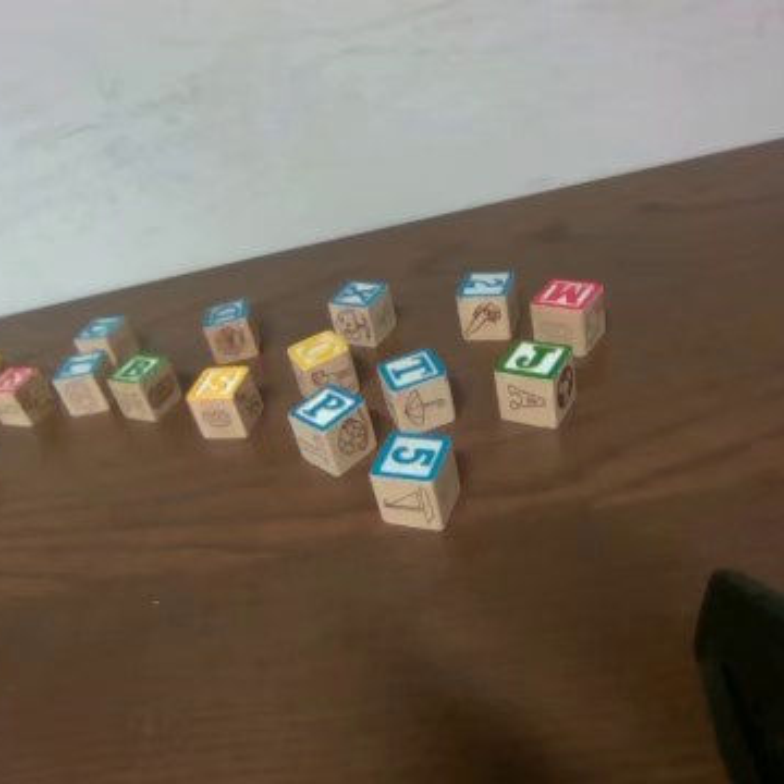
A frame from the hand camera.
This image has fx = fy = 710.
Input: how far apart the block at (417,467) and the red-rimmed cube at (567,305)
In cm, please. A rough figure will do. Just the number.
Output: 14
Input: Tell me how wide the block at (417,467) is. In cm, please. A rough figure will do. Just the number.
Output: 4
